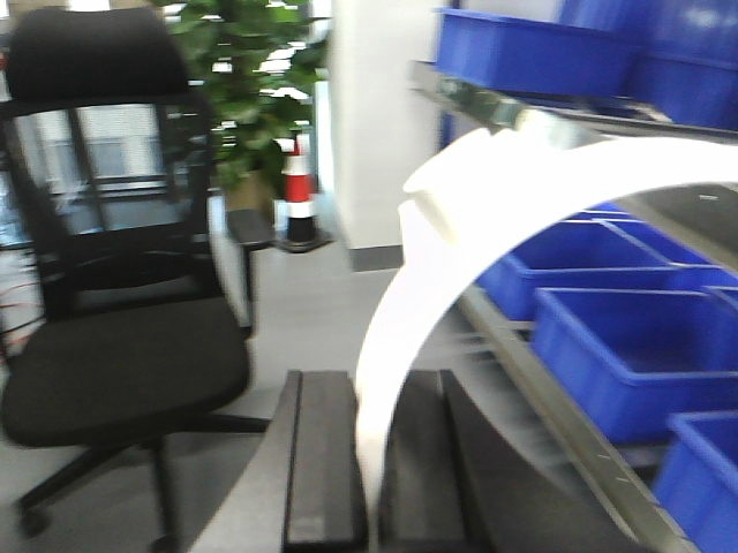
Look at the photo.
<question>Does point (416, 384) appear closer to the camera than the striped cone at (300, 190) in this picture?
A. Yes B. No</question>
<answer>A.</answer>
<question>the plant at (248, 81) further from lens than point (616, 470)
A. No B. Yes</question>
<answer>B.</answer>
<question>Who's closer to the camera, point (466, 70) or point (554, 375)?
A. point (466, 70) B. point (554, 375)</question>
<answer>B.</answer>
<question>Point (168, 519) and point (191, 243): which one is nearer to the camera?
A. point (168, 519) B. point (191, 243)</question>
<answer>A.</answer>
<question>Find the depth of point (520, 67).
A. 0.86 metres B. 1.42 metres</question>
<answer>B.</answer>
